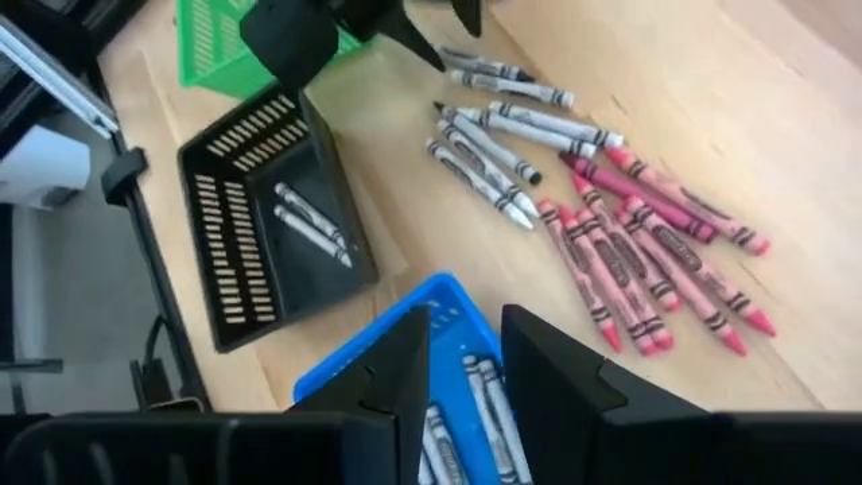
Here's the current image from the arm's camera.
If someone looks at a mirrored copy of this photo, which side, right or left, should they search for the stray pink crayon @ 629,163?
Answer: left
Suppose the picture is rotated 270 degrees clockwise. Is the magenta crayon @ 575,267 then in the bottom or top half?
Answer: top
